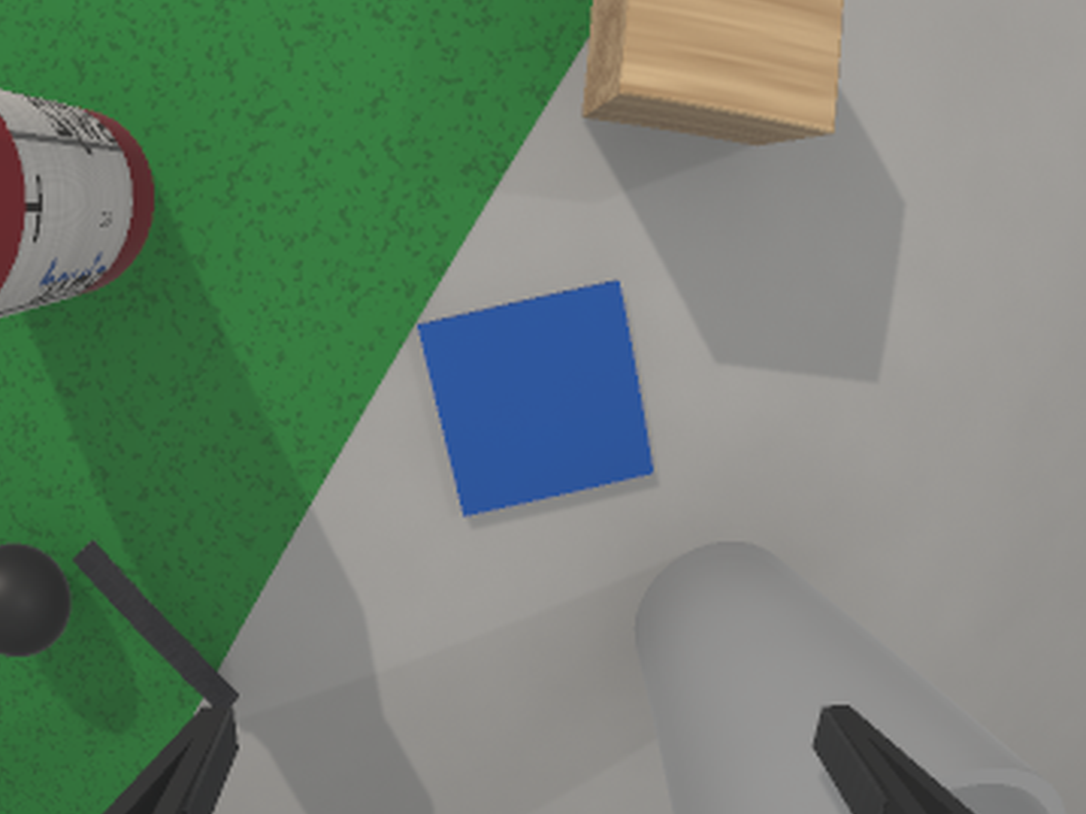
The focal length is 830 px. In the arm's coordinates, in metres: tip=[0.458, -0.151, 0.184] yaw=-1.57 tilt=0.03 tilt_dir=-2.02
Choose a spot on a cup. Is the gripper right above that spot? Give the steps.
Cup: at (778, 806)
Spot straight below the gripper: (492, 480)
Gap right in the picture ≈ 0.039 m
Gap up in the picture ≈ -0.020 m
Picture right, in the arm's axes = (cos(yaw), sin(yaw)) = (cos(-1.57), sin(-1.57)) = (0.001, -1.000)
Picture up, in the arm's axes = (-sin(yaw), cos(yaw)) = (1.000, 0.001)
Move = gap right × picture right + gap up × picture up = 0.039 × (0.001, -1.000) + (-0.020) × (1.000, 0.001) = (-0.020, -0.039) m
New position = tip + move = (0.458, -0.151) + (-0.020, -0.039) = (0.438, -0.190) m
Length of the move = √((-0.020)² + (-0.039)²) = 0.044 m
Lined up (within 0.02 m)? 0.044 ≥ 0.02, so no
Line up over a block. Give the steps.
Block: at (715, 19)
Spot straight below the gripper: (492, 480)
Gap right in the picture ≈ 0.036 m
Gap up in the picture ≈ 0.101 m
Picture right, in the arm's axes = (cos(yaw), sin(yaw)) = (cos(-1.57), sin(-1.57)) = (0.001, -1.000)
Picture up, in the arm's axes = (-sin(yaw), cos(yaw)) = (1.000, 0.001)
Move = gap right × picture right + gap up × picture up = 0.036 × (0.001, -1.000) + 0.101 × (1.000, 0.001) = (0.101, -0.036) m
New position = tip + move = (0.458, -0.151) + (0.101, -0.036) = (0.559, -0.187) m
Length of the move = √(0.101² + (-0.036)²) = 0.107 m
Lined up to begin with (within 0.02 m)? 0.107 ≥ 0.02, so no
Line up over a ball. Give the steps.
Ball: at (16, 600)
Spot straight below the gripper: (492, 480)
Gap right in the picture ≈ -0.116 m
Gap up in the picture ≈ -0.027 m
Picture right, in the arm's axes = (cos(yaw), sin(yaw)) = (cos(-1.57), sin(-1.57)) = (0.001, -1.000)
Picture up, in the arm's axes = (-sin(yaw), cos(yaw)) = (1.000, 0.001)
Move = gap right × picture right + gap up × picture up = -0.116 × (0.001, -1.000) + (-0.027) × (1.000, 0.001) = (-0.027, 0.116) m
New position = tip + move = (0.458, -0.151) + (-0.027, 0.116) = (0.431, -0.035) m
Length of the move = √((-0.027)² + 0.116²) = 0.119 m
Lined up to begin with (within 0.02 m)? 0.119 ≥ 0.02, so no
